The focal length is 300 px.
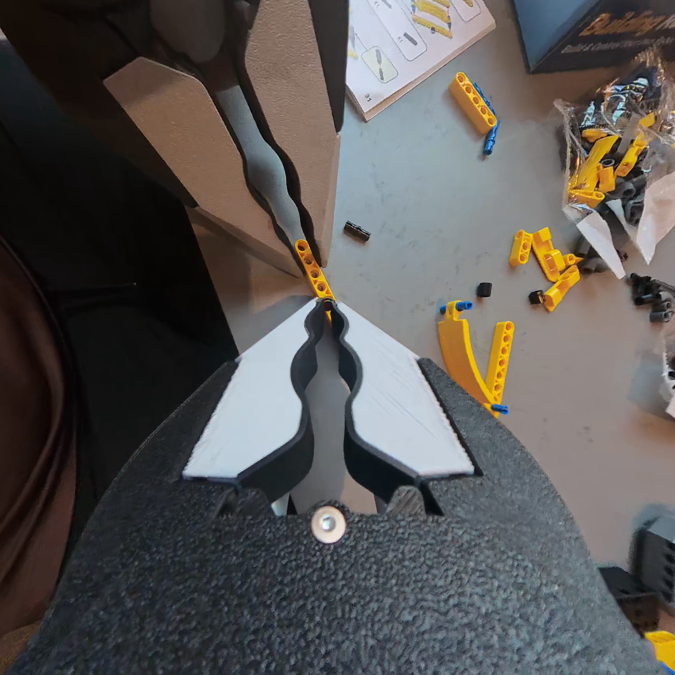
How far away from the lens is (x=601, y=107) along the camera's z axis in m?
0.205

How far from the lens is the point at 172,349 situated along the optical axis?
9.83 inches

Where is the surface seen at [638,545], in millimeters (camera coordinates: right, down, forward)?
(228, 157, 233)

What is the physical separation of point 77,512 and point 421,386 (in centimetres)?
26.7

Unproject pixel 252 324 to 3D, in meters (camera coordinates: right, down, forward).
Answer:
(-0.046, -0.007, 0.160)

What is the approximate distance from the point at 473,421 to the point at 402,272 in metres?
0.124

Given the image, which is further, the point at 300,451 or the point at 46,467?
the point at 46,467

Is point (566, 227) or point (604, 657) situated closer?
point (604, 657)

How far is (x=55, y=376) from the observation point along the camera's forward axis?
7.72 inches

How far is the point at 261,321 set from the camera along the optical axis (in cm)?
16.2

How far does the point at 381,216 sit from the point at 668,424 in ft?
0.931

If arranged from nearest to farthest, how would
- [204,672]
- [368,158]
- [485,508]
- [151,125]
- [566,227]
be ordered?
1. [204,672]
2. [485,508]
3. [151,125]
4. [368,158]
5. [566,227]

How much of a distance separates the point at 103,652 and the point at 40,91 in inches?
14.09

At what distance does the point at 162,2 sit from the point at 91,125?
0.041m

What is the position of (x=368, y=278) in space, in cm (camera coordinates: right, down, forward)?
(1.8, -3.6, 17.8)

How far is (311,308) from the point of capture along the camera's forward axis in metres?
0.125

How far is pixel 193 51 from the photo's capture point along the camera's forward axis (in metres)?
0.103

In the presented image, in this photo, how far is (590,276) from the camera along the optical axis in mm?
225

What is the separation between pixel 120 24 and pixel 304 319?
0.318 feet

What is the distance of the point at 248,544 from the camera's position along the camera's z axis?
49 millimetres

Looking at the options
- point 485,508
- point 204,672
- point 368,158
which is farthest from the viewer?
point 368,158

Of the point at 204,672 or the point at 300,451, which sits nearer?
the point at 204,672

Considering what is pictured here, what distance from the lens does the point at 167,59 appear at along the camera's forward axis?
0.086m
